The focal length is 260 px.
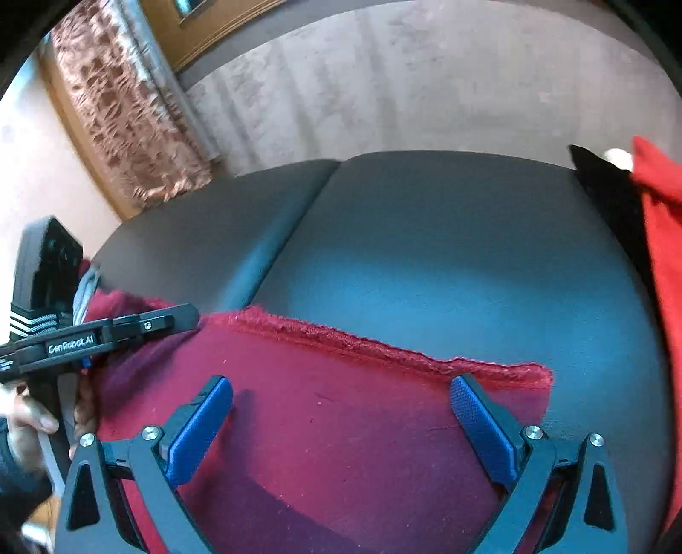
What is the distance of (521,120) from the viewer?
0.916 ft

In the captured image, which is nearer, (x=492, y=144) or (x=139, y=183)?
(x=492, y=144)

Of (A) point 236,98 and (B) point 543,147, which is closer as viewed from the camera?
(B) point 543,147

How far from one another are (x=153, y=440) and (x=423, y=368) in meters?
0.109

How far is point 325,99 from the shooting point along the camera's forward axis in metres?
0.381

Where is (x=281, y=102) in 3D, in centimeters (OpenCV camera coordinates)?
(-12.2, -38.4, 40.5)

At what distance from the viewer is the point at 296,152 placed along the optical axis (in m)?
0.502

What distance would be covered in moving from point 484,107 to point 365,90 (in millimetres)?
201

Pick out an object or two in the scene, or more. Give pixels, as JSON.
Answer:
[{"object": "dark padded leather bench", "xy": [448, 255]}]

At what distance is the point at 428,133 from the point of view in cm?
37.6

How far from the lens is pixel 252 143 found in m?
0.505

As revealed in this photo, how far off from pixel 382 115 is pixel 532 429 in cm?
48.2

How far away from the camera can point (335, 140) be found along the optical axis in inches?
17.79

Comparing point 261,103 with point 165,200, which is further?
point 165,200

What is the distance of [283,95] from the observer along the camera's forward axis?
391 millimetres

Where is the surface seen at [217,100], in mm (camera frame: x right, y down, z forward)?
(-283, -441, 417)

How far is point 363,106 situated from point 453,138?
0.546ft

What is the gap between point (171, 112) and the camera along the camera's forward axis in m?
0.363
